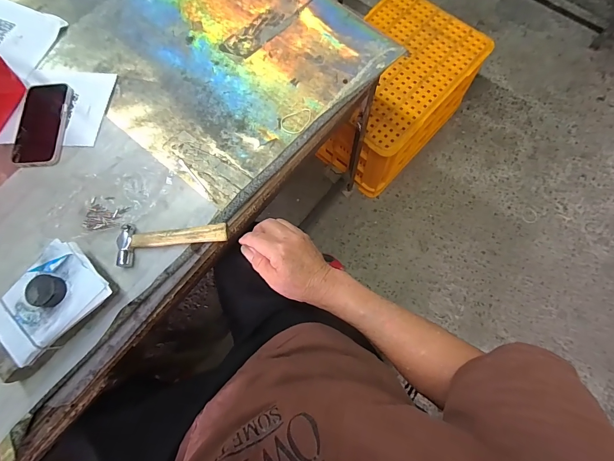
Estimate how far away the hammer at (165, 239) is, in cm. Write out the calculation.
Edges: (117, 242), (227, 239)
True size parallel to the image plane ~ 15.6 cm
Apparent size = sqrt((227 - 117)**2 + (242 - 239)**2) = 110 px
Focal length ~ 330 px
Depth = focal length * true size / apparent size = 330 * 15.6 / 110 = 46.8 cm
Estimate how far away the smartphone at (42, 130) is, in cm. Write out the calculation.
Edges: (52, 83), (33, 166)
True size parallel to the image plane ~ 13.8 cm
Apparent size = sqrt((52 - 33)**2 + (166 - 83)**2) = 85 px
Depth = focal length * true size / apparent size = 330 * 13.8 / 85 = 53.6 cm
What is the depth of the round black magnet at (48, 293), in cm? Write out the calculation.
Edges: (24, 291), (66, 291)
True size parallel to the image plane ~ 5.3 cm
Apparent size = 66 - 24 = 42 px
Depth = focal length * true size / apparent size = 330 * 5.3 / 42 = 41.6 cm
